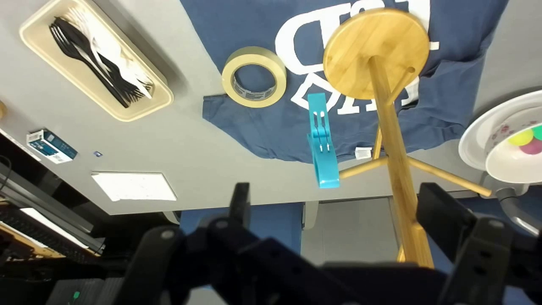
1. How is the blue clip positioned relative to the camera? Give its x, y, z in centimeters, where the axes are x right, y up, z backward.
(6.1, -0.5, -36.0)
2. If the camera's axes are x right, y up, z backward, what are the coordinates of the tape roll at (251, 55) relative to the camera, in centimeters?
(-3.4, 15.8, -50.4)
